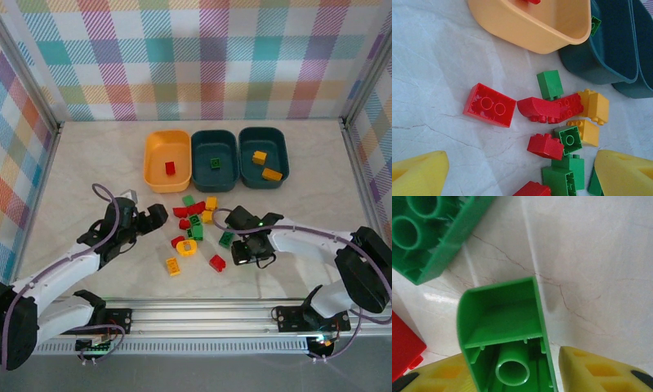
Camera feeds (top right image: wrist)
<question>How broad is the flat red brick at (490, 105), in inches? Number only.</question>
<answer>1.3</answer>
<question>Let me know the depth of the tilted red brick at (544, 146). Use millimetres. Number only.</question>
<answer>184</answer>
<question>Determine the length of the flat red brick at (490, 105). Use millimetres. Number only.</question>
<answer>50</answer>
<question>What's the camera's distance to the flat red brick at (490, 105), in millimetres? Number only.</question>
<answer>165</answer>
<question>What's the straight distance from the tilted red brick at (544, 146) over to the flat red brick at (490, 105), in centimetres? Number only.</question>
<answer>7.9</answer>
